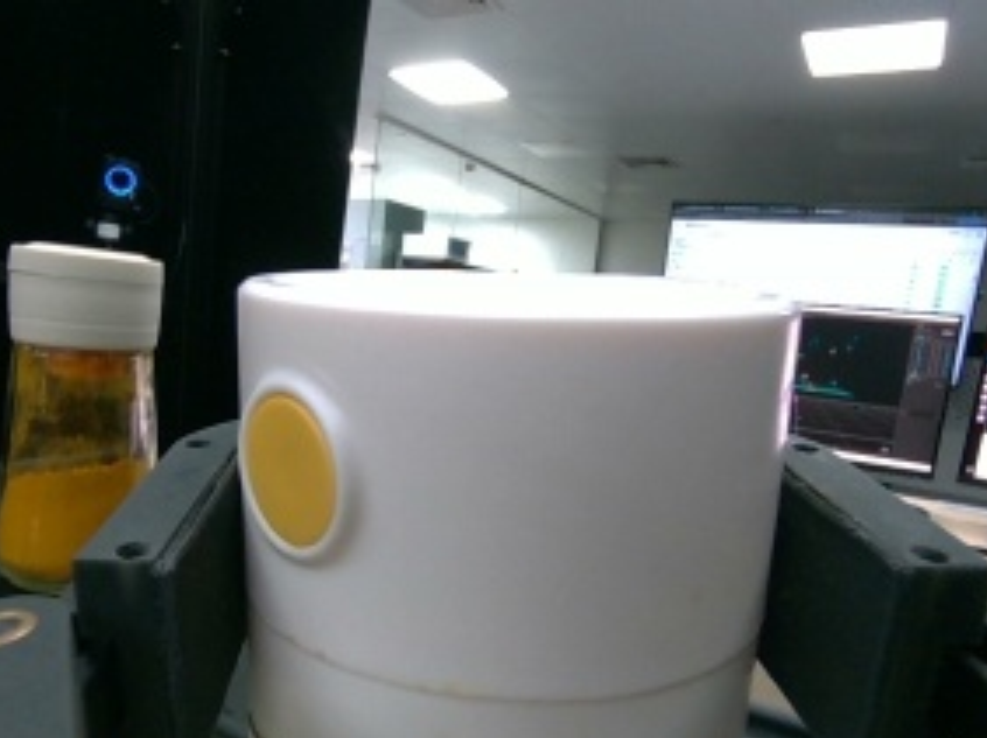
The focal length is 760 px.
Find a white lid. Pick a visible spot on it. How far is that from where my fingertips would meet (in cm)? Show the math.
Where the fingertips would meet: at (479, 464), depth ≈ 11.2 cm
White lid: at (82, 288), depth ≈ 24.7 cm
Forward = object depth - fingertip depth = 24.7 - 11.2 = 13.5 cm
Right of the fingertips ≈ -11.8 cm
Down from the fingertips ≈ -4.9 cm
Straight-line distance = √(forward² + right² + down²) = √(13.5² + (-11.8)² + (-4.9)²) = 18.6 cm
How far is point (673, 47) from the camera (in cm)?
385.0
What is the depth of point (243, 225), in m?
1.314
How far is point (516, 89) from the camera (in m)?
4.712
